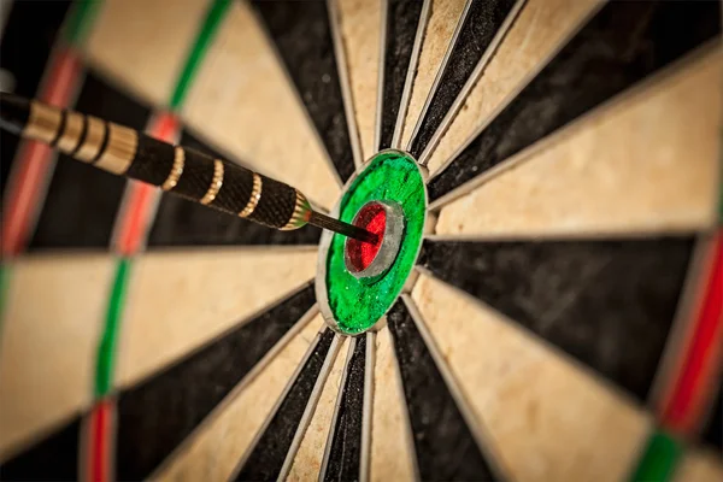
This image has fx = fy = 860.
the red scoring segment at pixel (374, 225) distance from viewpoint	15.9 centimetres
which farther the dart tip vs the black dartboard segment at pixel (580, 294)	the dart tip
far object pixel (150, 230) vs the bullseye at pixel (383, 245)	pixel (150, 230)
